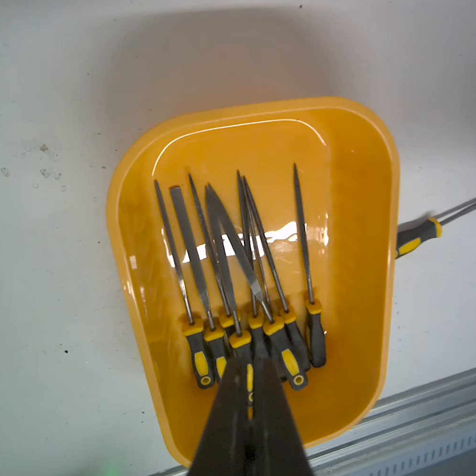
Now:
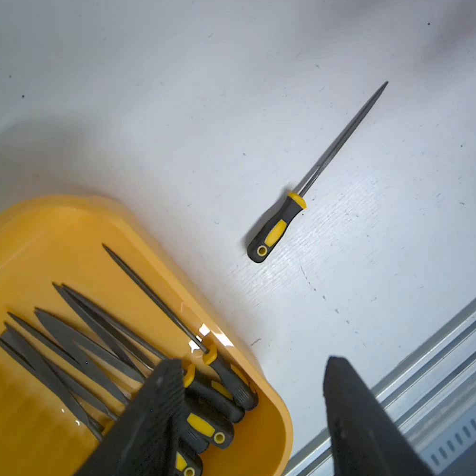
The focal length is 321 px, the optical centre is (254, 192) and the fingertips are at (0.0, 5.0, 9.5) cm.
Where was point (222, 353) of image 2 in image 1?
[322, 312]
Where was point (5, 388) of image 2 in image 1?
[150, 243]
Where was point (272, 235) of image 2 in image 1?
[407, 246]
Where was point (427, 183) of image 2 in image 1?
out of view
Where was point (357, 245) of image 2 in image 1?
[441, 284]
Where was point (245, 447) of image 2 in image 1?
[307, 396]
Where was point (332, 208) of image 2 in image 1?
[447, 247]
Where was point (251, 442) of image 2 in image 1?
[312, 395]
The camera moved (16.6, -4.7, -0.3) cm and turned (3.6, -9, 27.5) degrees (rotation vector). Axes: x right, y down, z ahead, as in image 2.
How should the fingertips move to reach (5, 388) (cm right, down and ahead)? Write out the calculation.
Same point in image 1: (150, 243)
Lens distortion: small
Corrected for the turn = (150, 243) rotated by (-3.6, 9, -27.5) degrees = (239, 291)
Shift in x = 239 − 5 = 234 px
Pixels from centre = 239 − 254 = -15 px
Depth = (focal length × move right − pixels from centre × move ahead) / shift = (321 × 16.6 − (-15) × (-0.3)) / 234 = (5328.6 − 4.5) / 234 = 5324.1 / 234 = 22.8 cm
Right of the camera ≈ -17.7 cm
Down from the camera ≈ 13.1 cm
Offset = (right, down, depth) − fingertips = (-17.7, 13.1, 22.8) − (0.0, 5.0, 9.5) = (-17.7, 8.1, 13.3) cm
Would closing now pinch that exact spot? no
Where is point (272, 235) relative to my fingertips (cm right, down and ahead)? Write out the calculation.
Same point in image 1: (407, 246)
Lens distortion: small
Corrected for the turn = (407, 246) rotated by (-3.6, 9, -27.5) degrees = (488, 175)
Shift in x = 488 − 272 = 216 px
Pixels from centre = 488 − 254 = 234 px
Depth = (focal length × move right − pixels from centre × move ahead) / shift = (321 × 16.6 − 234 × (-0.3)) / 216 = (5328.6 − (-70.2)) / 216 = 5398.8 / 216 = 25.0 cm
Right of the camera = (x − centre x) × depth / focal length = (272 − 254) × 25.0 / 321 = 1.4 cm
Down from the camera = (y − centre y) × depth / focal length = (235 − 192) × 25.0 / 321 = 3.3 cm
Offset = (right, down, depth) − fingertips = (1.4, 3.3, 25.0) − (0.0, 5.0, 9.5) = (1.4, -1.7, 15.5) cm
Would closing now pinch that exact spot? no
